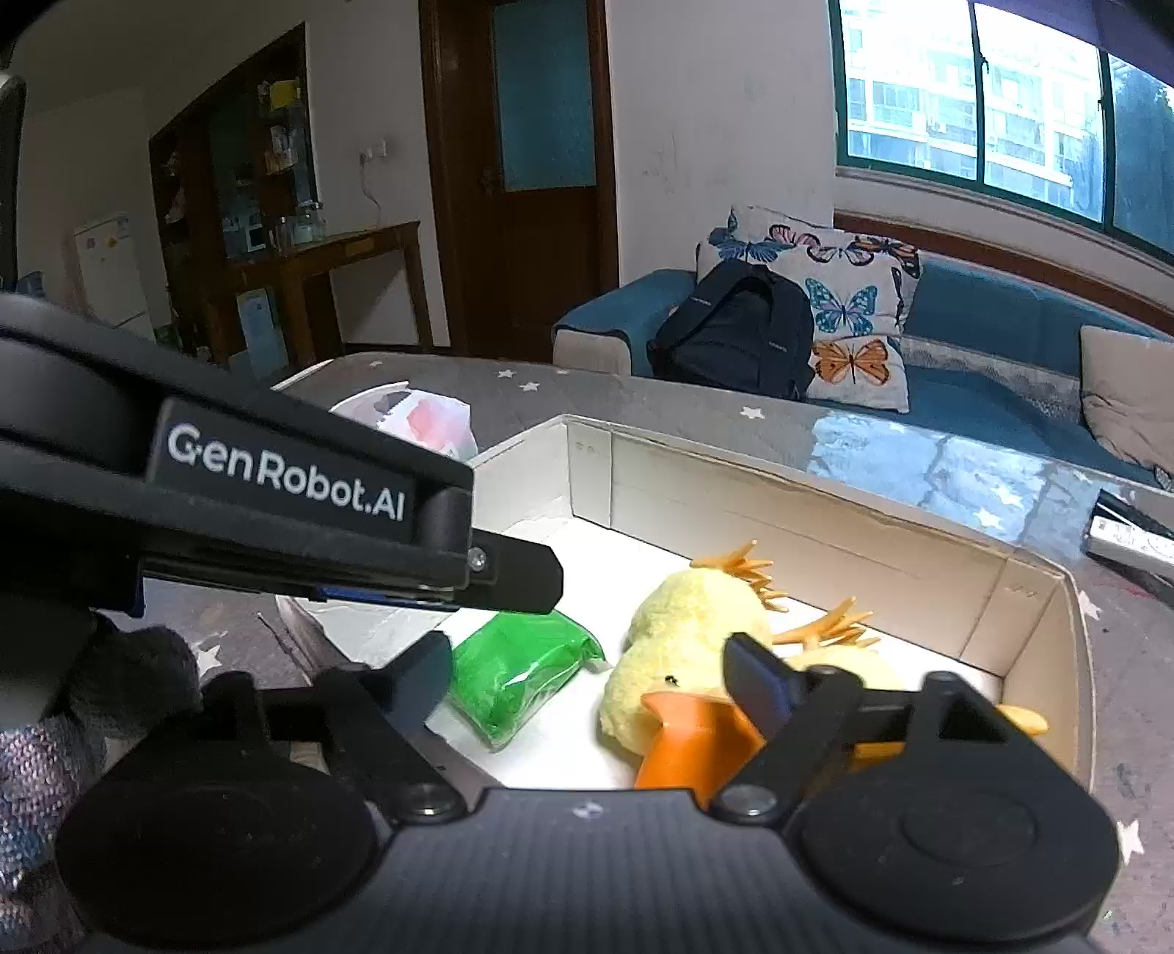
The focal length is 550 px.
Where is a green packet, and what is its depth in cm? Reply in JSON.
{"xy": [515, 660], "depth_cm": 21.2}
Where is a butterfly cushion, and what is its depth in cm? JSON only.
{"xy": [862, 369], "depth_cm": 124.2}
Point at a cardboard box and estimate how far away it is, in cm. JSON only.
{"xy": [625, 501], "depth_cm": 30.6}
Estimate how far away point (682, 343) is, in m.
1.21
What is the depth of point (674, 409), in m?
0.47
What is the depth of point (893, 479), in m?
0.36
